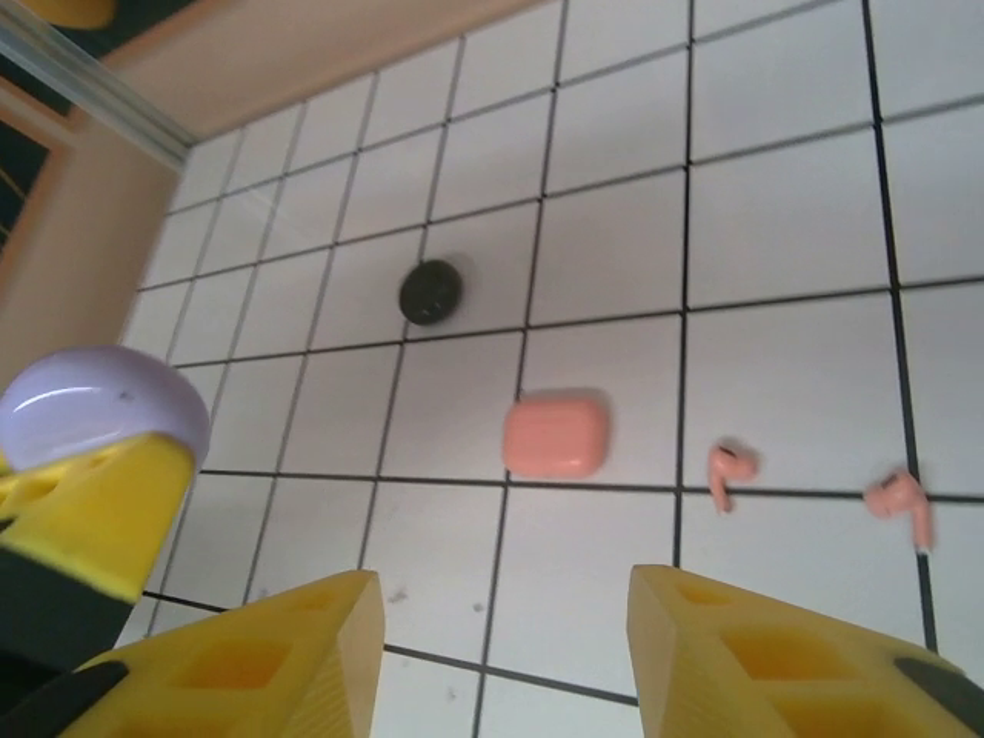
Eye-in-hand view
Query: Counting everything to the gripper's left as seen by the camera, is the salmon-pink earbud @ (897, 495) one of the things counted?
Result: No.
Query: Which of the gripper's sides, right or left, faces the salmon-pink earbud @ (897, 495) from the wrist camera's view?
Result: Right.
